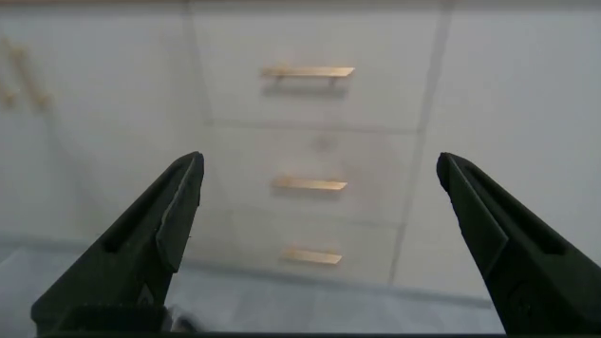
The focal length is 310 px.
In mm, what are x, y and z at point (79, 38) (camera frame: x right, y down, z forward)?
(-393, -232, 550)

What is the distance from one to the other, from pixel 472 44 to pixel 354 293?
68.6 centimetres

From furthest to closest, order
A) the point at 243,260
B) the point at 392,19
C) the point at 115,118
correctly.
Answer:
the point at 243,260
the point at 115,118
the point at 392,19

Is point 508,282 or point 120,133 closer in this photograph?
point 508,282

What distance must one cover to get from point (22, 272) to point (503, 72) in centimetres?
137.1

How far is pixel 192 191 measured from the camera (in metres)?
0.12

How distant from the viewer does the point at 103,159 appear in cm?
72.8

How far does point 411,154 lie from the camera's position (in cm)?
58.5

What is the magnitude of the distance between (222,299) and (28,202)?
636 mm

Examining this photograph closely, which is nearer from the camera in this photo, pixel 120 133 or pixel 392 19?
pixel 392 19

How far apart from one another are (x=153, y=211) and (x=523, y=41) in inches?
21.27

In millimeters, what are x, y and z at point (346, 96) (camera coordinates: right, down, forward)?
(78, -125, 536)

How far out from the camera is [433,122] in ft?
1.77

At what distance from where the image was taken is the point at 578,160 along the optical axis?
0.54 meters

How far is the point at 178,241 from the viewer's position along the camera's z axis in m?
0.11

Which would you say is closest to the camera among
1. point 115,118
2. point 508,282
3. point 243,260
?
point 508,282

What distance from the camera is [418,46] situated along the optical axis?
1.547ft

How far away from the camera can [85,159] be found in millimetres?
740

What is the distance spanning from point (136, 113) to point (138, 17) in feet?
0.63

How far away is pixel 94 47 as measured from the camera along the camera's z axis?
556mm

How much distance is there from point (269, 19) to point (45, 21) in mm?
405

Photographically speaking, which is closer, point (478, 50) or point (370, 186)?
point (478, 50)

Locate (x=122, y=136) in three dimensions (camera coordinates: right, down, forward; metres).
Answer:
(-0.383, -0.071, 0.670)
